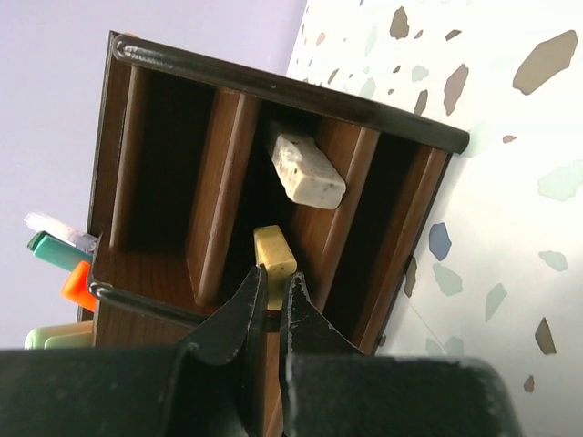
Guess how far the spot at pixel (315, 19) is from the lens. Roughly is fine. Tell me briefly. 33cm from the camera.
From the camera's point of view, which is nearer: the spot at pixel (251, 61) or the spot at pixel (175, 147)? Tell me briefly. The spot at pixel (175, 147) sits closer.
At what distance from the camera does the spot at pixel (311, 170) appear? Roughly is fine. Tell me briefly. That's 13cm.
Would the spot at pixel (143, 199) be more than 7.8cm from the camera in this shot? yes
